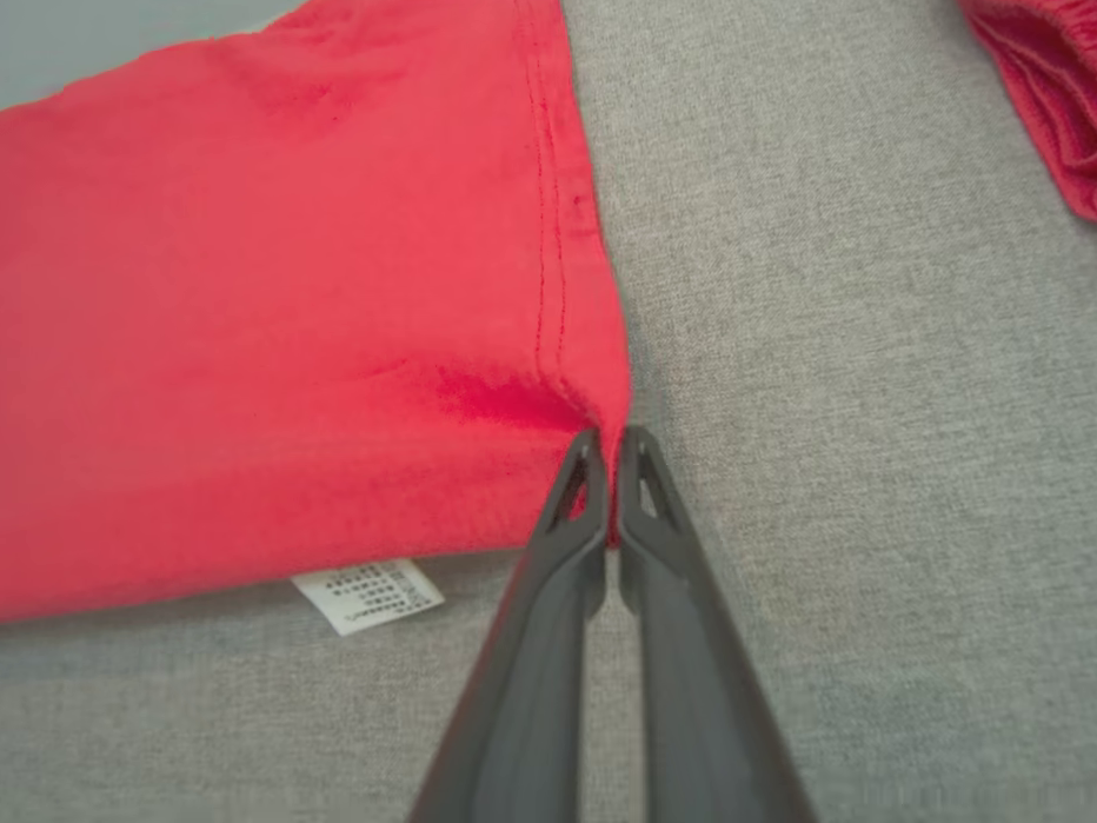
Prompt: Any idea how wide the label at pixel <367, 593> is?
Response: Just about 1.6 cm.

